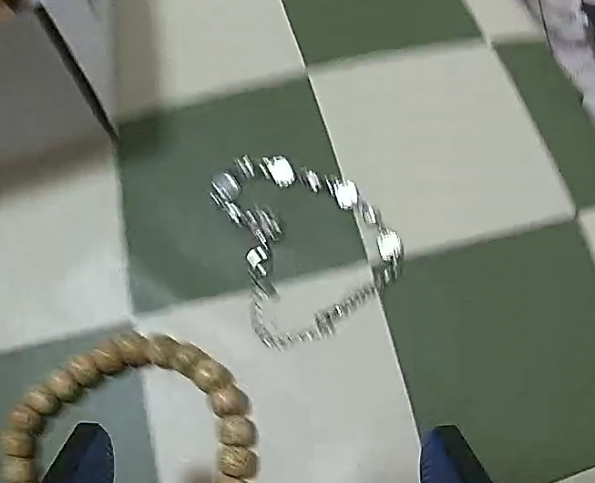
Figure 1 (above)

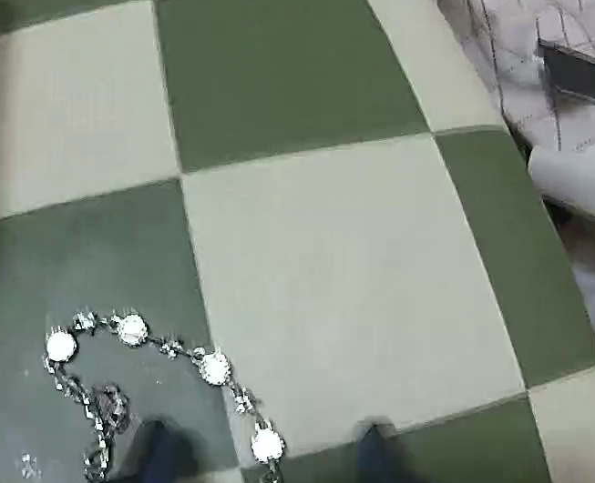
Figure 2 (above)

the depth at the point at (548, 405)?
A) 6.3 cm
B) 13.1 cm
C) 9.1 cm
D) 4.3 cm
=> B
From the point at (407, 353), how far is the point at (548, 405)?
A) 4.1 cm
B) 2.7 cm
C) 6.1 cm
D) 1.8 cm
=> A
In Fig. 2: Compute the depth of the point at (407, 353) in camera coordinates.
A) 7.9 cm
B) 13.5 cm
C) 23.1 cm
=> B
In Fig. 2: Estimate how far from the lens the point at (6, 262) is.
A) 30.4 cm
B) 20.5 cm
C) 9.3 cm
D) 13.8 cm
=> D
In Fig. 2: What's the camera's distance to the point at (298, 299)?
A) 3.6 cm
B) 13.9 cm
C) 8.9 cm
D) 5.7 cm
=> B
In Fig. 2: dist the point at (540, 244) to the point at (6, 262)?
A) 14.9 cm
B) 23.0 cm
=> A
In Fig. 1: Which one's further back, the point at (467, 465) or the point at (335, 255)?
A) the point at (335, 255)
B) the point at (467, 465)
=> A
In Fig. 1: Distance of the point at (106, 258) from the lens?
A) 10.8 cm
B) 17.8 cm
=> B
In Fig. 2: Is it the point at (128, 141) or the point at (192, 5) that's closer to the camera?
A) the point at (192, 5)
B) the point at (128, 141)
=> B
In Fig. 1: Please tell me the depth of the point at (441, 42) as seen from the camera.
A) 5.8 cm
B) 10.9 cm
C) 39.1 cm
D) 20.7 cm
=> D
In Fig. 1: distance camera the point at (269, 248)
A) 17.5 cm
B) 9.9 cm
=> A
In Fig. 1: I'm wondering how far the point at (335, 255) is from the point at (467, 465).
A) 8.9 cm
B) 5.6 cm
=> A
